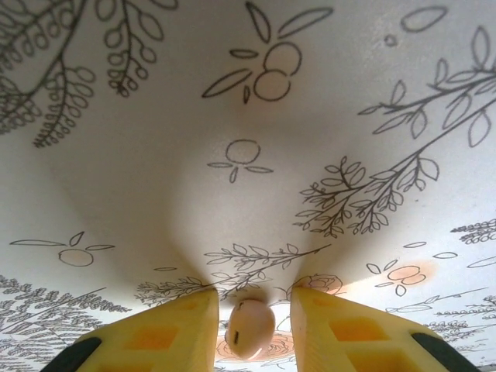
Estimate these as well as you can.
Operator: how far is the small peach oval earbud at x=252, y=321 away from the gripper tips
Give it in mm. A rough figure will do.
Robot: 8 mm
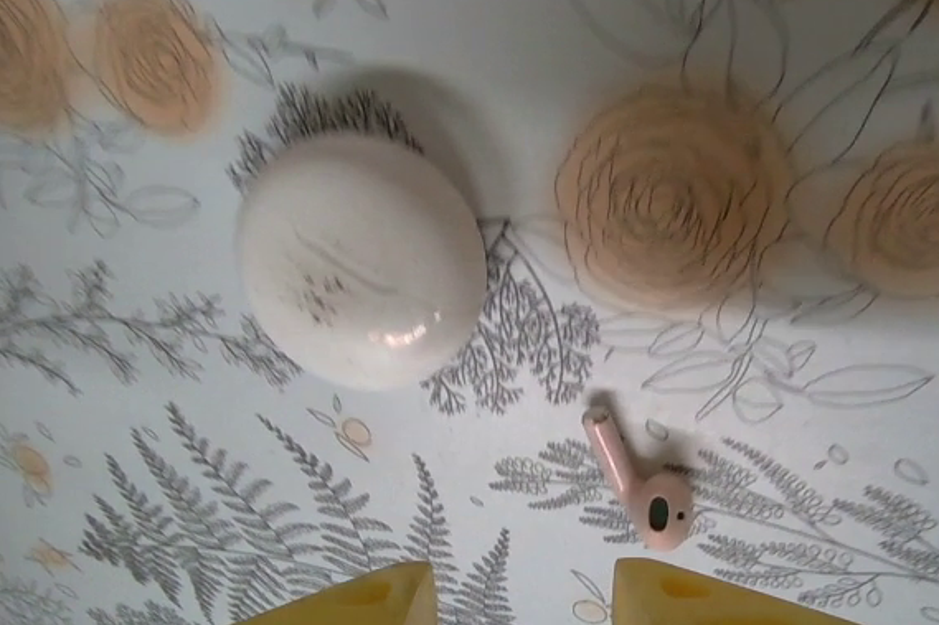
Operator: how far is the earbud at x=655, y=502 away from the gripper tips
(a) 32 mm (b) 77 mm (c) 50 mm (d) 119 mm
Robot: (c) 50 mm
